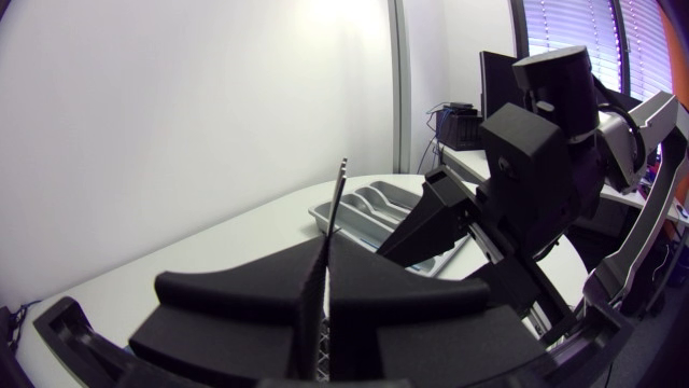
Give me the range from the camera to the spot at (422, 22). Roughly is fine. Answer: About 54 inches
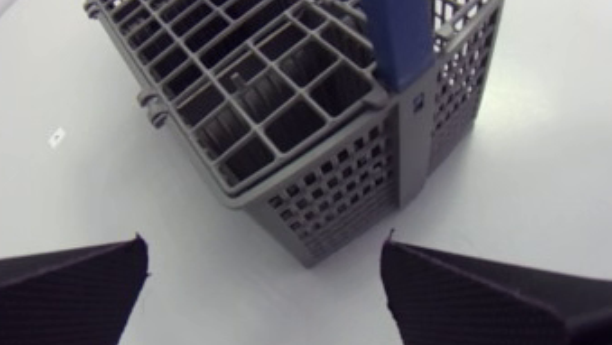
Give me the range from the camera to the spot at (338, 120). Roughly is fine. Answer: About 5 inches
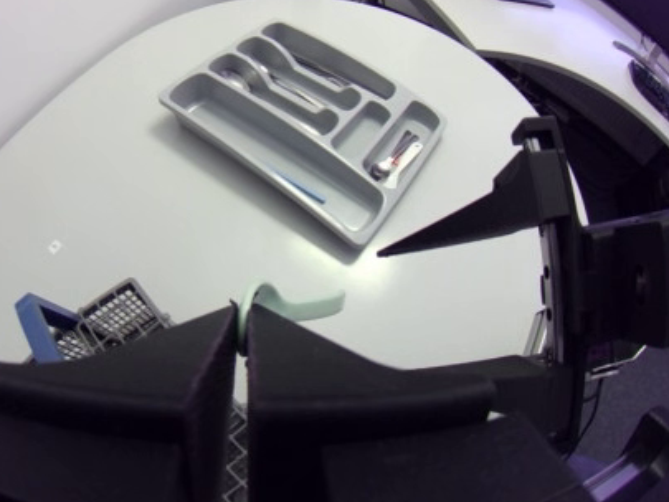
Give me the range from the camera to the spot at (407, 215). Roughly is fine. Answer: About 20 inches
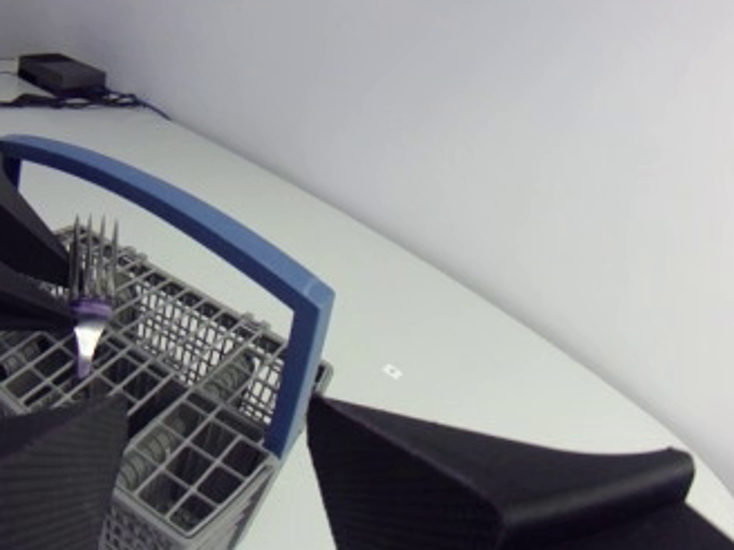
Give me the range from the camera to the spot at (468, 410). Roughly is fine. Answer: About 20 inches
